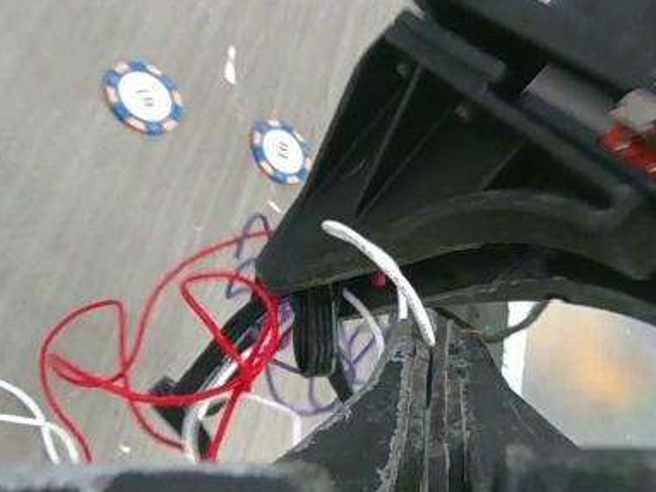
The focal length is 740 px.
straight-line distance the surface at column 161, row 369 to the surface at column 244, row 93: 17.5 cm
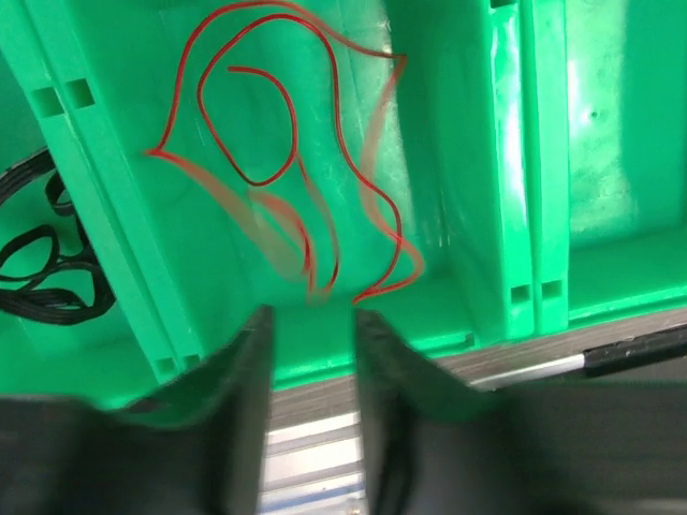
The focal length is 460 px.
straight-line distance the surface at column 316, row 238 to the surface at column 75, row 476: 19.6 cm
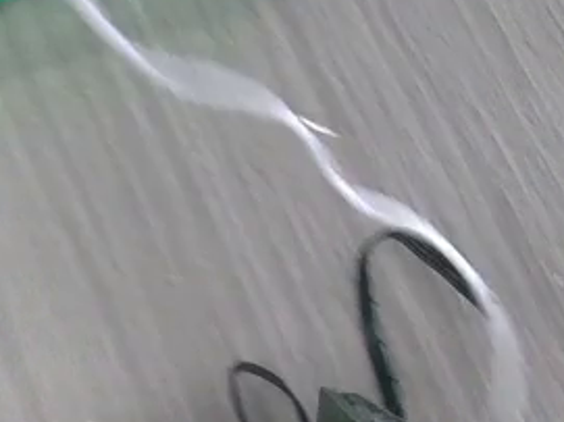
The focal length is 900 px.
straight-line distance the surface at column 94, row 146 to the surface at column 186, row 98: 4.2 cm
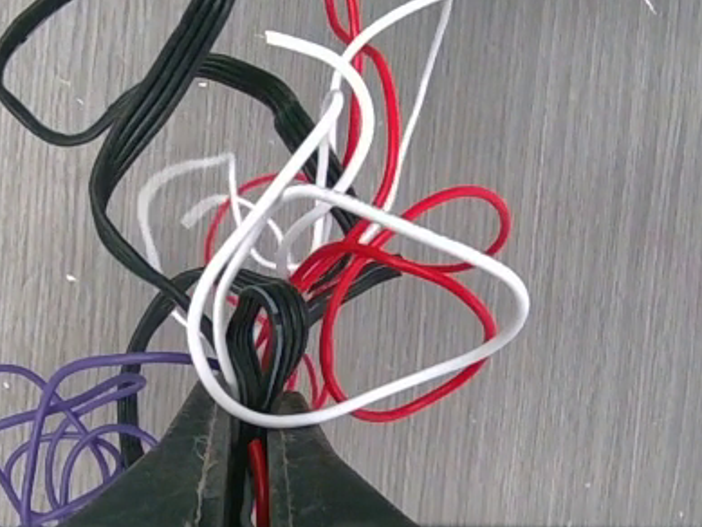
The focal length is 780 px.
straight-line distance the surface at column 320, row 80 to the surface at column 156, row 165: 7.9 cm
